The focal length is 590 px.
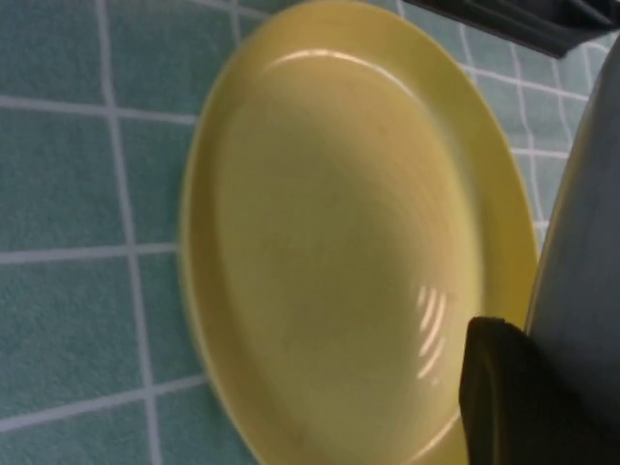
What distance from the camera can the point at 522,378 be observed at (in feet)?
0.299

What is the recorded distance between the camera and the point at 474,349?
11.0 centimetres

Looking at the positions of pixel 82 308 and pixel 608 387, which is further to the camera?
pixel 82 308

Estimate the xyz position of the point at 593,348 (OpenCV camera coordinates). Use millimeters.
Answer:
(46, 17, 94)

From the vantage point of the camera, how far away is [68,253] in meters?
0.167

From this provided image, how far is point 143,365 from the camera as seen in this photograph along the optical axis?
0.175m

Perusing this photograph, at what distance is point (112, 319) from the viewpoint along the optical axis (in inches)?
6.77

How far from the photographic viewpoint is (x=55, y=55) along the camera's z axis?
17.5 cm

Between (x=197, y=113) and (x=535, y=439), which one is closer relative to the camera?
(x=535, y=439)

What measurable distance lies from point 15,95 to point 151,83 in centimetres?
4.2

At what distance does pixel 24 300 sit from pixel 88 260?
2.0 cm

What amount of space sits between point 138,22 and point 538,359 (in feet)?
0.529

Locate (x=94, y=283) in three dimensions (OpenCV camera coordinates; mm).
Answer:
(-60, 12, 171)

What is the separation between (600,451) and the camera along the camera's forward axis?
0.071m

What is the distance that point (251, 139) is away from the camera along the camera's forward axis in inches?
8.43

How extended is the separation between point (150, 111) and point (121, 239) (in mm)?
44
